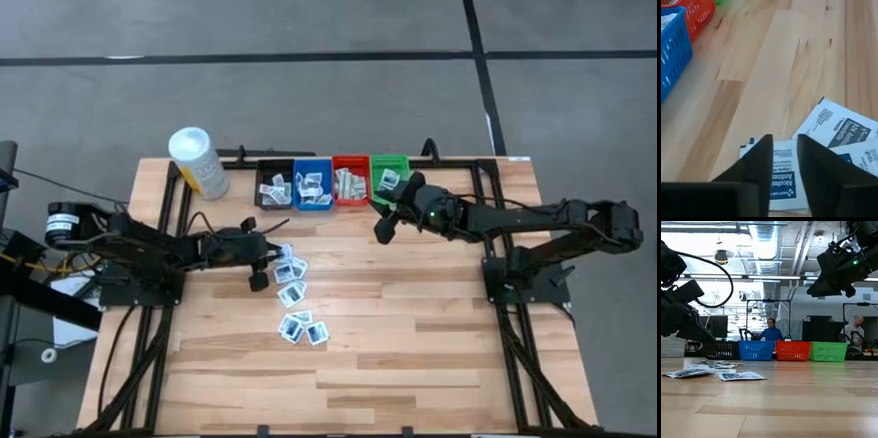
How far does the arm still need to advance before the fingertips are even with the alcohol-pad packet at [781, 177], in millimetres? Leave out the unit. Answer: 21
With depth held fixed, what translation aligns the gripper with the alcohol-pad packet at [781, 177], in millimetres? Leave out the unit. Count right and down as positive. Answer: [0, 39]
